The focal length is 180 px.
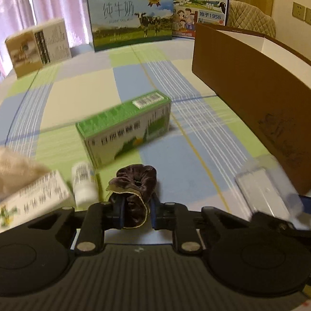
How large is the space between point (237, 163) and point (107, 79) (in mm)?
292

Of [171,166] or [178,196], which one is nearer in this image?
[178,196]

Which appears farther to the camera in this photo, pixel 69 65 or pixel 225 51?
pixel 69 65

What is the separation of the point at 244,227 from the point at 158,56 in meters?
0.461

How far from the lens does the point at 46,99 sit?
0.299 metres

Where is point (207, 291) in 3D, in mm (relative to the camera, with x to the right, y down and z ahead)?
(17, 41, 40)

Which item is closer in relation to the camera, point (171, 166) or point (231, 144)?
point (171, 166)

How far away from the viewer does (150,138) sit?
9.16 inches

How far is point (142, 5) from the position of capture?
1.288ft

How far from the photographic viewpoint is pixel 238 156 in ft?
0.735

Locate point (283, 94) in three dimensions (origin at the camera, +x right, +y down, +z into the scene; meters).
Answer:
(0.165, -0.076, 0.174)

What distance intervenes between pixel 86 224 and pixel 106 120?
12.8 centimetres

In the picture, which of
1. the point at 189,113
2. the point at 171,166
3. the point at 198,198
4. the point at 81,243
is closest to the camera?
the point at 81,243

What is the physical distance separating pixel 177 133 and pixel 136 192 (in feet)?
0.453

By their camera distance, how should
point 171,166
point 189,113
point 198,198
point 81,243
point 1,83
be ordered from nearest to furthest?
point 81,243 < point 198,198 < point 171,166 < point 189,113 < point 1,83

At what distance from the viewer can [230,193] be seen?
190mm

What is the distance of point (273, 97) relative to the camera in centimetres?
19.2

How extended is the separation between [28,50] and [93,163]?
42.6cm

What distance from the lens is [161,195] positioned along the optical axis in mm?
188

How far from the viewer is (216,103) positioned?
0.978ft

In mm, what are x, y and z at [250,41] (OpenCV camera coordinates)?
(254, -288, 343)

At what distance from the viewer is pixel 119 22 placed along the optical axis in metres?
0.407

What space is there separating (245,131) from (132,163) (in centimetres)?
18.2
